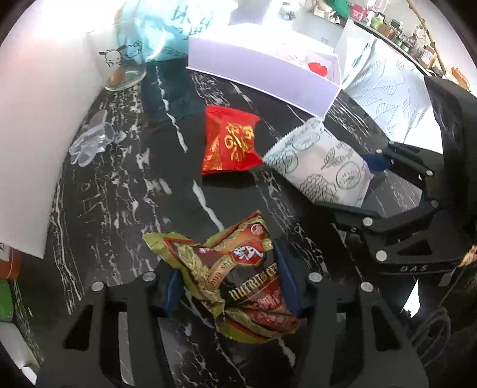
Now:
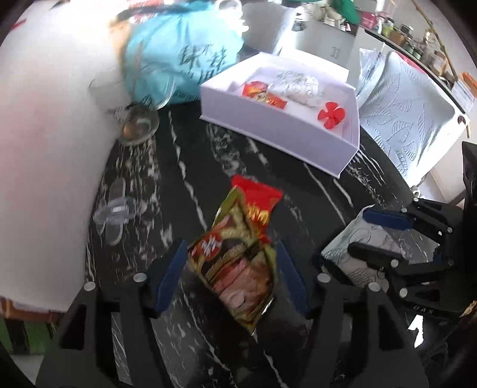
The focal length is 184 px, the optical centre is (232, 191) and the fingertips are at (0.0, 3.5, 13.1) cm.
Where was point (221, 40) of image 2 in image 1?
[211, 6]
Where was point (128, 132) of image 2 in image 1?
[115, 79]
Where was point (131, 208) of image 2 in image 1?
[109, 134]
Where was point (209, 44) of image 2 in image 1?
[201, 5]
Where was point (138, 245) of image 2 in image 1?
[111, 171]
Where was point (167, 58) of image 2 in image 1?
[160, 13]
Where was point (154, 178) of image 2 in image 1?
[136, 112]
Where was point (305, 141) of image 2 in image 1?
[287, 80]
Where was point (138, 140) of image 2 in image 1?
[124, 86]
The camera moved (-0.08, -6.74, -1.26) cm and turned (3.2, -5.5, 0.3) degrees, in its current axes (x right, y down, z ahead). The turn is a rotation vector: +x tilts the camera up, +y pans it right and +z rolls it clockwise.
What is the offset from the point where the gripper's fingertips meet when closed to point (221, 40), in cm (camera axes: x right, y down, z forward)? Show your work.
Match in image 1: (211, 6)
Lens distortion: too large to triangulate
Estimated depth ≈ 20.4 cm
Right of the camera ≈ -1.8 cm
Down from the camera ≈ -22.4 cm
From the fingertips = (right, down, depth) - fingertips = (-1.8, -22.4, 20.4) - (0.0, 3.5, 13.1) = (-1.8, -25.9, 7.3) cm
Between the fingers? no
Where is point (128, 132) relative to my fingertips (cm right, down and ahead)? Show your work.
Match in image 1: (115, 79)
Lens distortion: too large to triangulate
Estimated depth ≈ 21.4 cm
Right of the camera ≈ -14.4 cm
Down from the camera ≈ -8.1 cm
From the fingertips = (right, down, depth) - fingertips = (-14.4, -8.1, 21.4) - (0.0, 3.5, 13.1) = (-14.4, -11.6, 8.3) cm
Between the fingers? no
